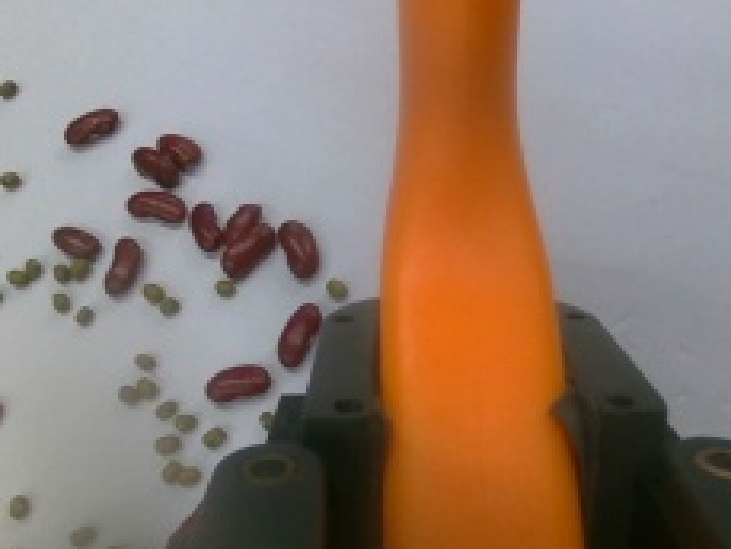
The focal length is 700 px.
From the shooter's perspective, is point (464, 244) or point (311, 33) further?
point (311, 33)

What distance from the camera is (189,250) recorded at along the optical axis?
0.18 metres

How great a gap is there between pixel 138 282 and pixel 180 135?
44 millimetres

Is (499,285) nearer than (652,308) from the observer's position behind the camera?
Yes

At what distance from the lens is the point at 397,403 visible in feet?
0.26

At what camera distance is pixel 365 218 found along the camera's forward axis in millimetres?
181

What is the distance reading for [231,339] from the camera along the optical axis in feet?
0.56

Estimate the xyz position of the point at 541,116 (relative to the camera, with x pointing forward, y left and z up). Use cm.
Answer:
(18.7, -4.7, 4.2)

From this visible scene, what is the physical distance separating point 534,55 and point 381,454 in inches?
5.99

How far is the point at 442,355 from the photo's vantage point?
0.08m

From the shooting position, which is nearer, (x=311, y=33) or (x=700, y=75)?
(x=700, y=75)

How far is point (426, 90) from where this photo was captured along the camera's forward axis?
0.302ft

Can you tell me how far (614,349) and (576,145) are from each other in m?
0.11

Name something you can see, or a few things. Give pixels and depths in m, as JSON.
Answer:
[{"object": "red beans", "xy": [241, 247], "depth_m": 0.177}]

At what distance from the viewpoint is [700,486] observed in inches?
2.46

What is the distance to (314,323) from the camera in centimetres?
16.7

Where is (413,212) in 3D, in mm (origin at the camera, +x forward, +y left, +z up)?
(89, -6, 8)

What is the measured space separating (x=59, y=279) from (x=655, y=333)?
0.491 feet
